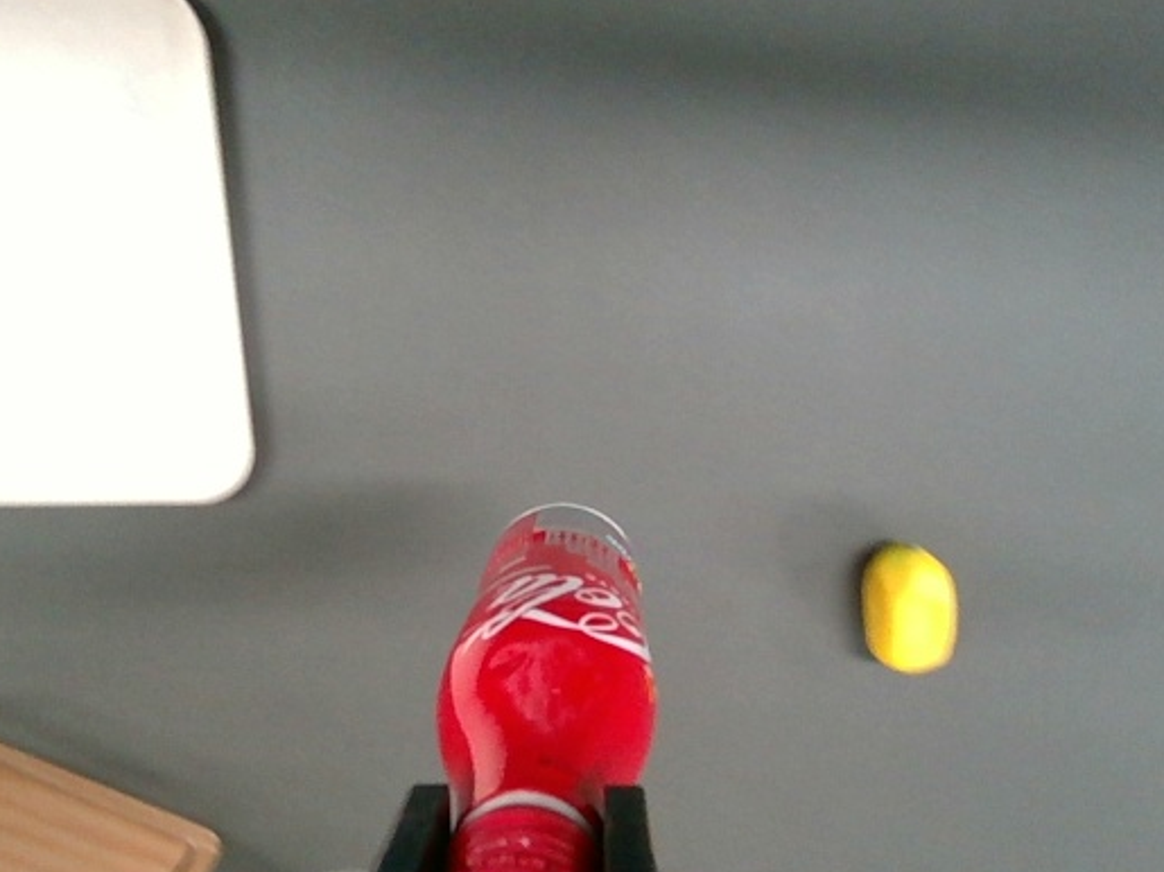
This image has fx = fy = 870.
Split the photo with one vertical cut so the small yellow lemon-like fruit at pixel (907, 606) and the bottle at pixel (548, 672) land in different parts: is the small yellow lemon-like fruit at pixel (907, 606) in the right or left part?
Right
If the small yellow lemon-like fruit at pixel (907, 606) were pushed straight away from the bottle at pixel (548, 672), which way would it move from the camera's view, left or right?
Right
